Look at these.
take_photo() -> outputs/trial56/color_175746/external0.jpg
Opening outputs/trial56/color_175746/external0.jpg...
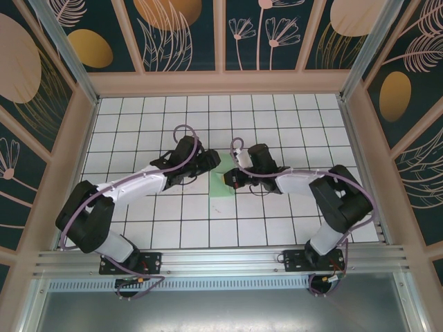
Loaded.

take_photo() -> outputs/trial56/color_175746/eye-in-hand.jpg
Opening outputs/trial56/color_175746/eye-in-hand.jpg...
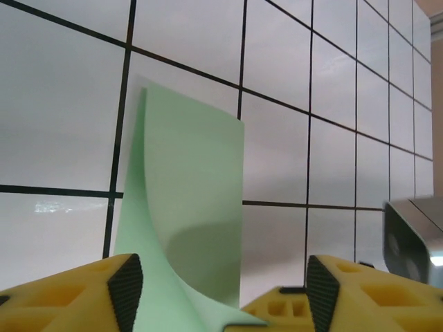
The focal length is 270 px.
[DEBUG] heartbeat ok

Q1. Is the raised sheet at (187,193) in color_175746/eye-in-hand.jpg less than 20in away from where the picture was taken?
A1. Yes.

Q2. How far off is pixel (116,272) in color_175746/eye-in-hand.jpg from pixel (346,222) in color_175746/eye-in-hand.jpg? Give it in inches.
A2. 12.6

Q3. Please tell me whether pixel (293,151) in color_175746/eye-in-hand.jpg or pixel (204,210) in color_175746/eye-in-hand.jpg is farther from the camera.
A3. pixel (293,151) in color_175746/eye-in-hand.jpg

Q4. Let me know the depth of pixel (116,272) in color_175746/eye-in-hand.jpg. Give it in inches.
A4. 3.0

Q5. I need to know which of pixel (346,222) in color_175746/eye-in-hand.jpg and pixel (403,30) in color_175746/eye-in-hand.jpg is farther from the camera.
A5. pixel (403,30) in color_175746/eye-in-hand.jpg

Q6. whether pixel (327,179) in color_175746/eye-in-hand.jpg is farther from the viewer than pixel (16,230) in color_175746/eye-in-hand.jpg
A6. Yes.

